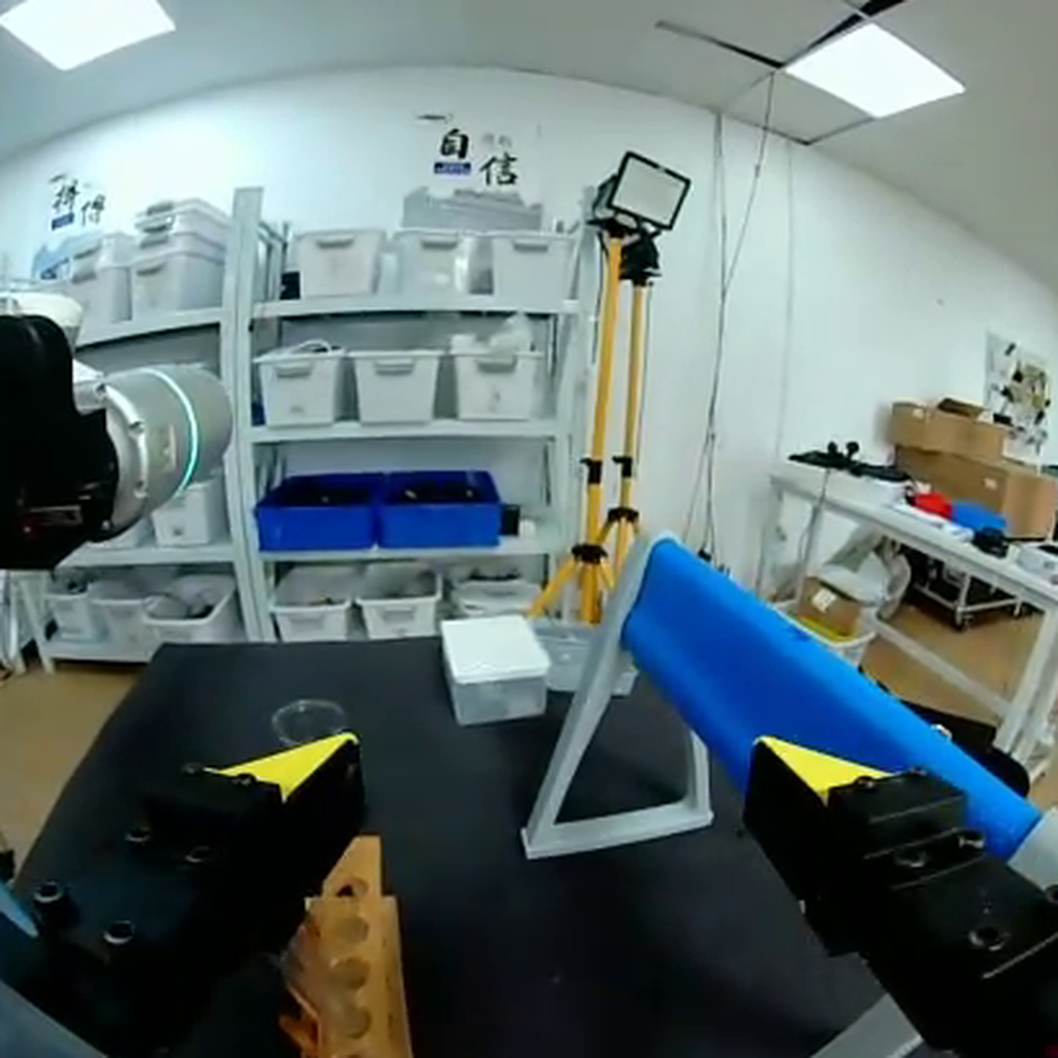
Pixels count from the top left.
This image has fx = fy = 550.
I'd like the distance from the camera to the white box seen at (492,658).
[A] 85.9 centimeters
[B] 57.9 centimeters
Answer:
[B] 57.9 centimeters
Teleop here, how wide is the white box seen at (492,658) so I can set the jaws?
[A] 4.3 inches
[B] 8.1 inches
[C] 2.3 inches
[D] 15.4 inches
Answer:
[A] 4.3 inches
